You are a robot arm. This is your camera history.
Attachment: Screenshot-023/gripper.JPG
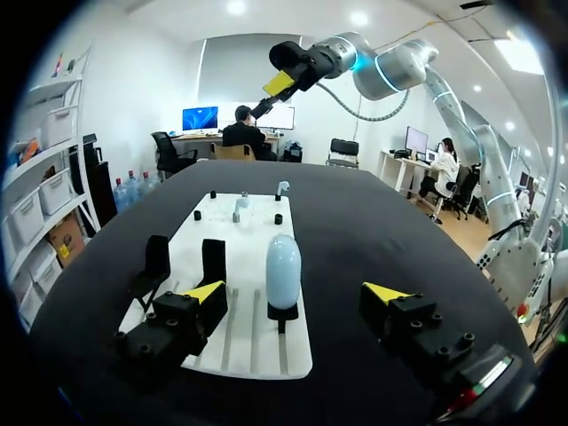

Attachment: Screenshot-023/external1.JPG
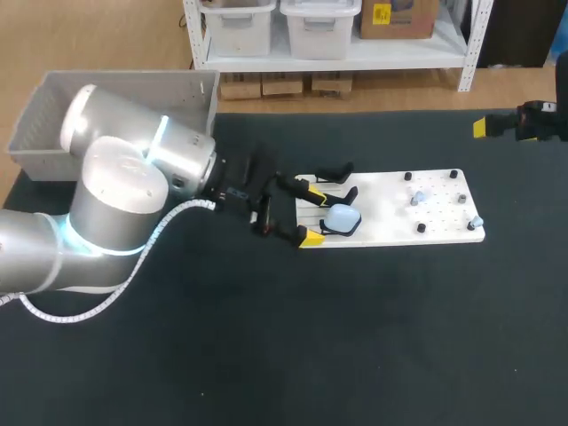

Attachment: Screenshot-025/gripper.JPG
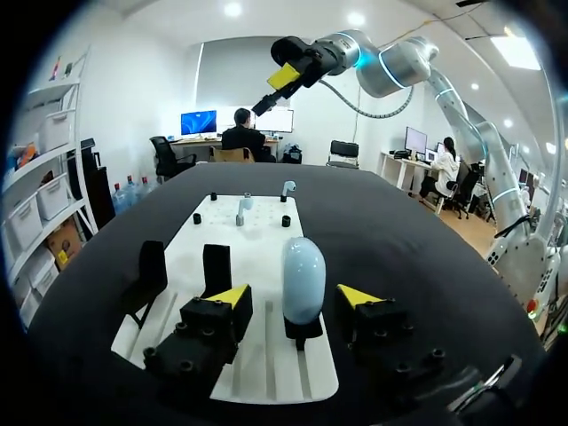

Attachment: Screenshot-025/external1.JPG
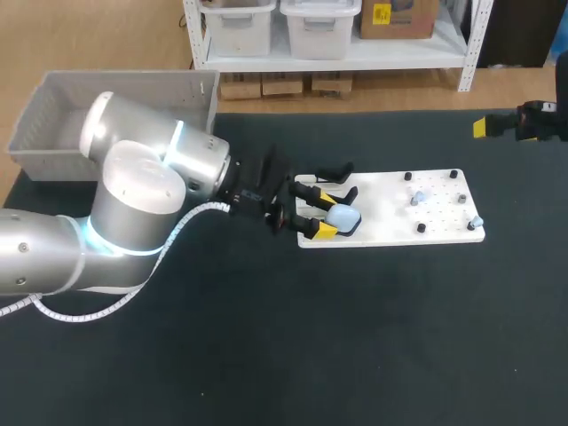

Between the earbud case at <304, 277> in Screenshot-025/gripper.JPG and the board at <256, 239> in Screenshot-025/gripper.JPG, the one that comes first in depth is the earbud case.
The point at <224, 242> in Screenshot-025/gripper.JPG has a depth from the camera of twenty centimetres.
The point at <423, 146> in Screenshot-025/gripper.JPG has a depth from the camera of two hundred twenty-four centimetres.
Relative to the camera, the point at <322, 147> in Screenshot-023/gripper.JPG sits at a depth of two hundred sixty-seven centimetres.
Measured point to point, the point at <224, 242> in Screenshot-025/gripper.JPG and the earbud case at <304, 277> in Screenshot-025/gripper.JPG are fourteen centimetres apart.
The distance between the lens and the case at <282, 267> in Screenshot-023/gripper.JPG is eleven centimetres.
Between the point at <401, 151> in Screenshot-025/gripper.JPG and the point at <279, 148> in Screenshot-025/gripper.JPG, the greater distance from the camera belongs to the point at <279, 148> in Screenshot-025/gripper.JPG.
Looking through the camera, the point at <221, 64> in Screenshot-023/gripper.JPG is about two hundred six centimetres away.
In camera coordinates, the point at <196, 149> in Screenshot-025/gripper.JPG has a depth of two hundred forty centimetres.
